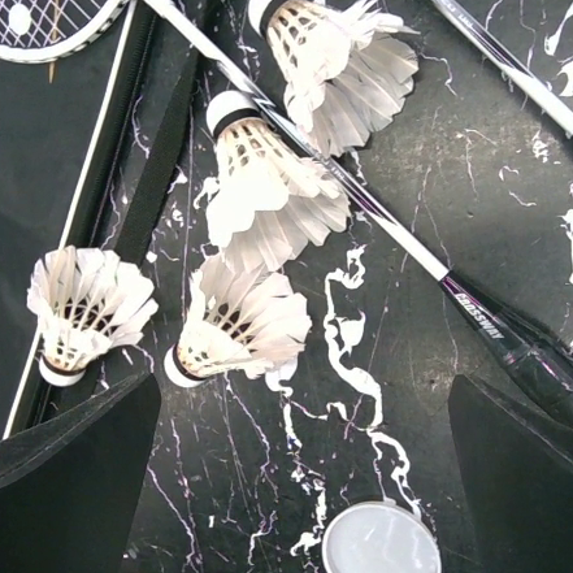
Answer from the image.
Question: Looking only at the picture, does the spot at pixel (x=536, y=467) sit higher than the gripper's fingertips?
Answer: No.

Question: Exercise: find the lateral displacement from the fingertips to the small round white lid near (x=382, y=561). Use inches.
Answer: Right by 1.7 inches.

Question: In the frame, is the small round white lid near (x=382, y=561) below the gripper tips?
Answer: Yes.

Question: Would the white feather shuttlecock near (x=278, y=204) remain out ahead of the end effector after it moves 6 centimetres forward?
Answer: Yes.

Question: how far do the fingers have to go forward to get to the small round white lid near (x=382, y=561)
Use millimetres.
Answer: 17 millimetres.

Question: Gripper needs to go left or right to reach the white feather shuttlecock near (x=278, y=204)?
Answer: Left.

